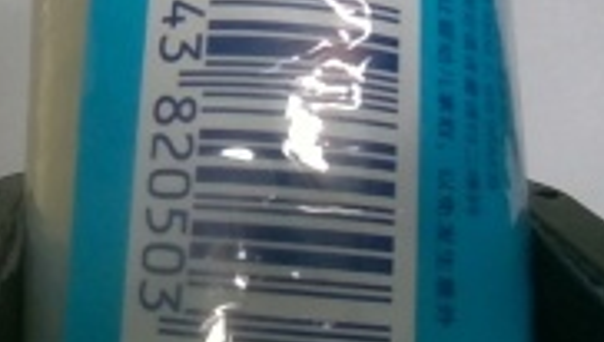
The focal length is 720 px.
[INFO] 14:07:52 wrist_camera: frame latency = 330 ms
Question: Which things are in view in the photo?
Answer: A printed package, dark gripper fingers and a pale background

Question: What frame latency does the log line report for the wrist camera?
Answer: The log line reports a frame latency of 330 ms.

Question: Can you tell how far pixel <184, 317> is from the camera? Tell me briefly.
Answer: Pixel <184, 317> sits 6.6 centimetres from the camera.

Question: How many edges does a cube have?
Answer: A cube has twelve edges.

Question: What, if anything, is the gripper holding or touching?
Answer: A shiny blue and white package

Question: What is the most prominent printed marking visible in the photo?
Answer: A dark blue barcode with digits

